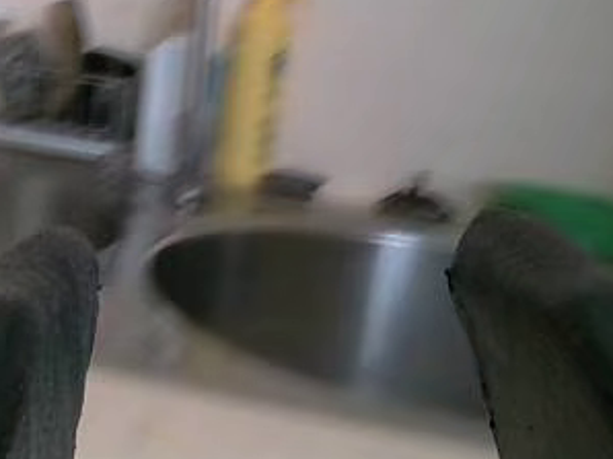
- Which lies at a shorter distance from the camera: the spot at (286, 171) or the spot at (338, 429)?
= spot at (338, 429)
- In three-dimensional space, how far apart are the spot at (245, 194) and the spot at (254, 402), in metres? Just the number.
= 0.45
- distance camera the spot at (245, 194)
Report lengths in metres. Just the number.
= 0.77
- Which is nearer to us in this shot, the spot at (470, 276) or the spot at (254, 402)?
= spot at (470, 276)
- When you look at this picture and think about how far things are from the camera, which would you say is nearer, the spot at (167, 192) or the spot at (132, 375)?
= spot at (132, 375)
